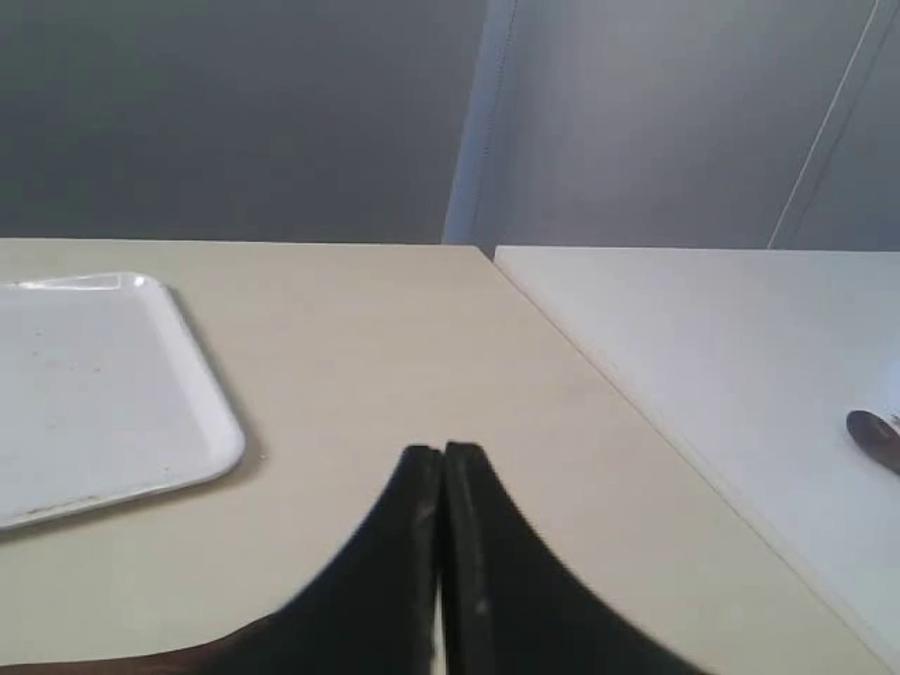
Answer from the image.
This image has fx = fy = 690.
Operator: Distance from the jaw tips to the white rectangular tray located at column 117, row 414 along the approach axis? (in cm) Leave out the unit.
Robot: 27.2
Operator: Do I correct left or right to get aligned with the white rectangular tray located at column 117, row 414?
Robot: left
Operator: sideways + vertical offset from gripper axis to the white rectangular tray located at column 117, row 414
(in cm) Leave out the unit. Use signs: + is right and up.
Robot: [-19.5, -13.5]
